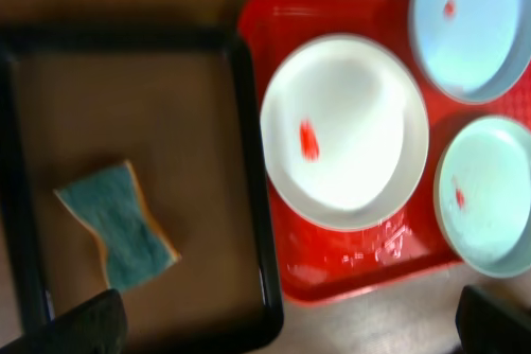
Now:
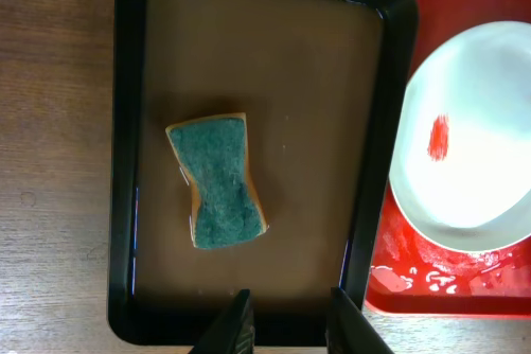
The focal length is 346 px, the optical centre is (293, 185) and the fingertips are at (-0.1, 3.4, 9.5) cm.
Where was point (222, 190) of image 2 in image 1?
[123, 233]
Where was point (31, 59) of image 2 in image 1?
out of view
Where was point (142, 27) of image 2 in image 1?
[10, 110]
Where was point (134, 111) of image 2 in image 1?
[19, 184]
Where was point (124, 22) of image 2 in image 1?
out of view
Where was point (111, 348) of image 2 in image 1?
out of view
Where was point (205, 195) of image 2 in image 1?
[107, 241]
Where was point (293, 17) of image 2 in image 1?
[149, 72]
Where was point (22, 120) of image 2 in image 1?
out of view
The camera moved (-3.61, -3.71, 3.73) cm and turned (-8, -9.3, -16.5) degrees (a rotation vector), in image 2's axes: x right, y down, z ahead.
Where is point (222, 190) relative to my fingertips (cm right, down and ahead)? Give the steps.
Same point in image 1: (123, 233)
Lens distortion: small
Corrected for the turn = (123, 233) rotated by (8, 9.3, 16.5) degrees = (188, 144)
Shift in y = 144 − 190 = -46 px
Pixels from centre = 144 − 185 = -41 px
Depth = (focal length × move down − pixels from centre × move ahead) ÷ shift = (346 × (-3.71) − (-41) × 3.73) ÷ (-46) = (-1283.66 − (-152.93)) ÷ (-46) = -1130.73 ÷ (-46) = 24.6 cm
Right of the camera = (x − centre x) × depth ÷ focal length = (222 − 293) × 24.6 ÷ 346 = -5.0 cm
Down from the camera = (y − centre y) × depth ÷ focal length = (190 − 185) × 24.6 ÷ 346 = 0.4 cm
Offset = (right, down, depth) − fingertips = (-5.0, 0.4, 24.6) − (-0.1, 3.4, 9.5) = (-4.9, -3.0, 15.1) cm
Between the fingers? no
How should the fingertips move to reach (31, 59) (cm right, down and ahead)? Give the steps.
Same point in image 1: out of view, so can't triangulate
Depth by eye ≈ 23.0 cm
Right of the camera ≈ -17.7 cm
Down from the camera ≈ -8.5 cm
Offset = (right, down, depth) − fingertips = (-17.7, -8.5, 23.0) − (-0.1, 3.4, 9.5) = (-17.6, -11.9, 13.5) cm
Between the fingers? no
